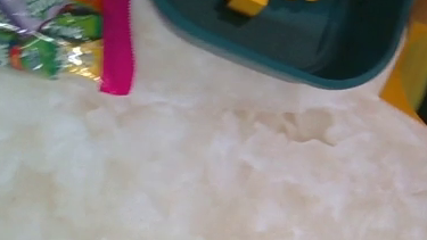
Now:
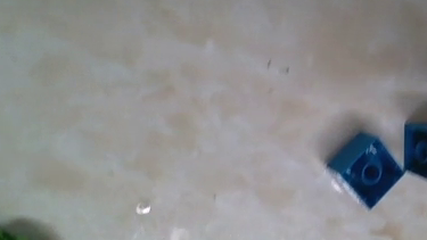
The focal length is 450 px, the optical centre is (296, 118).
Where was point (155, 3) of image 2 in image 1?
[52, 213]
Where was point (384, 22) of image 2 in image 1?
[268, 202]
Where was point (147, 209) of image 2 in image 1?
out of view
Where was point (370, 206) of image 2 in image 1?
out of view
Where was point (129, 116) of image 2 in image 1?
out of view
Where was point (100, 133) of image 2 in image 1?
out of view
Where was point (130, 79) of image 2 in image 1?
out of view
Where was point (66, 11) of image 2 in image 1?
out of view
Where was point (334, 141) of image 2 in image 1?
out of view
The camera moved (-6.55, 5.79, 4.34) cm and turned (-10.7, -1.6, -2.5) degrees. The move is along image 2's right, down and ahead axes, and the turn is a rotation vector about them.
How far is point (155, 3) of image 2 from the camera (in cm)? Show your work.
Match in image 1: (52, 213)
Lens distortion: small
Corrected for the turn = (52, 213) rotated by (10.7, 1.6, 2.5) degrees = (71, 117)
Parallax in y = 117 - 3 = 114 px
Pixels from centre = 117 - 118 = -1 px
Depth = (focal length · move down - pixels from centre · move ahead) / parallax = (450 · 5.79 - (-1) · 4.34) / 114 = (2605.5 - (-4.34)) / 114 = 2609.84 / 114 = 22.9 cm
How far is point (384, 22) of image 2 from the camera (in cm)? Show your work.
Match in image 1: (268, 202)
Lens distortion: small
Corrected for the turn = (268, 202) rotated by (10.7, 1.6, 2.5) degrees = (279, 116)
Parallax in x = 279 - 384 = -105 px
Pixels from centre = 279 - 296 = -17 px
Depth = (focal length · move right - pixels from centre · move ahead) / parallax = (450 · (-6.55) - (-17) · 4.34) / (-105) = (-2947.5 - (-73.78)) / (-105) = -2873.72 / (-105) = 27.4 cm
